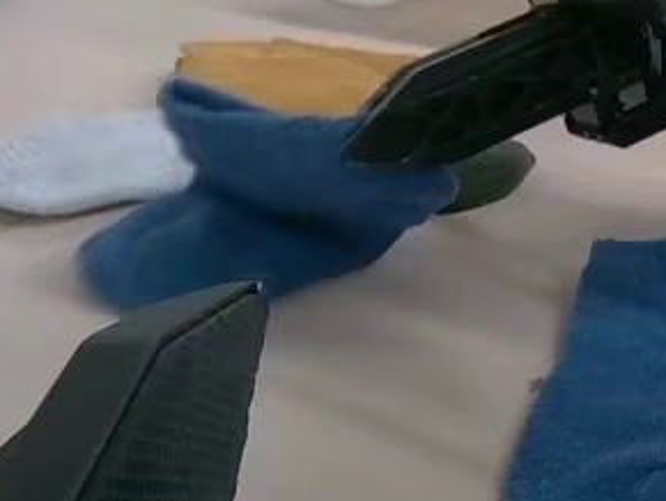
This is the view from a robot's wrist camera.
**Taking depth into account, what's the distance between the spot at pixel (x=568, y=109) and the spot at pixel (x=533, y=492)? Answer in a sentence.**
The estimated distance from the spot at pixel (x=533, y=492) to the spot at pixel (x=568, y=109) is 11.4 cm.

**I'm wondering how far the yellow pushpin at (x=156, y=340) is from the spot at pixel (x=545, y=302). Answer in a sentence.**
I don't see a yellow pushpin.

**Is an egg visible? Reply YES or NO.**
NO

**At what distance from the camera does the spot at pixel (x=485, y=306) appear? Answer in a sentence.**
Measured from the camera, the spot at pixel (x=485, y=306) is 29.2 cm away.

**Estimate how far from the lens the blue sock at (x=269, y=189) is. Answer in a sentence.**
The blue sock at (x=269, y=189) appears at a camera distance of 31.4 cm.

